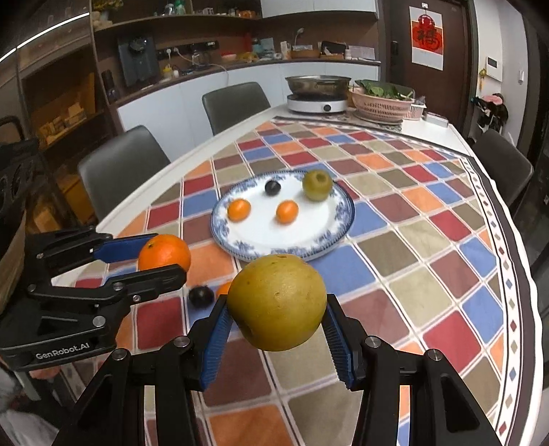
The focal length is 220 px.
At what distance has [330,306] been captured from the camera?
103 mm

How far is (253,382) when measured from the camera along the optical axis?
0.165 meters

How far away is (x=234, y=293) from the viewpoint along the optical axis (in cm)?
10.0

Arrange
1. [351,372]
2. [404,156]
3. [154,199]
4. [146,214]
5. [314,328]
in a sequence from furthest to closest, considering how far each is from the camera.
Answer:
[404,156]
[154,199]
[146,214]
[314,328]
[351,372]

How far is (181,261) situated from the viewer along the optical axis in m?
0.140

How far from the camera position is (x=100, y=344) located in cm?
6.7

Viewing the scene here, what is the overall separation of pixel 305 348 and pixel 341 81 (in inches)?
32.30

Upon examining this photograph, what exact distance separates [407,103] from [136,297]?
0.817 metres

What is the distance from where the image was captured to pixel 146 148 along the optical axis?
78.9 centimetres

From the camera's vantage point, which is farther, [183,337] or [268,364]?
[268,364]

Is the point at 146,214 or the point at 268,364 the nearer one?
the point at 268,364

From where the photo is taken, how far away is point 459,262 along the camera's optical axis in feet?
0.752

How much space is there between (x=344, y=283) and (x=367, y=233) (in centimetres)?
9.0

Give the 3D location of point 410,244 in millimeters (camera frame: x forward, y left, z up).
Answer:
(266, -188, -27)

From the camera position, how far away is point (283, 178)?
0.400 m

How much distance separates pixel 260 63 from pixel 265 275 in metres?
1.877

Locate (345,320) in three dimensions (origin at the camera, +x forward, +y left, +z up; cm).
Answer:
(8.9, -3.2, -4.3)

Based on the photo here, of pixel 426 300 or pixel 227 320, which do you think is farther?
pixel 426 300

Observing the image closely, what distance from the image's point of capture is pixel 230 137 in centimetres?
65.5

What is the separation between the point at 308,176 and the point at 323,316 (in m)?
0.260

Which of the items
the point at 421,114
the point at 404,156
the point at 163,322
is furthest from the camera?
the point at 421,114

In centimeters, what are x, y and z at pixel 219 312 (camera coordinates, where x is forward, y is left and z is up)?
(9.7, 2.6, -4.2)

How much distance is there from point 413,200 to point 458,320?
0.225 metres
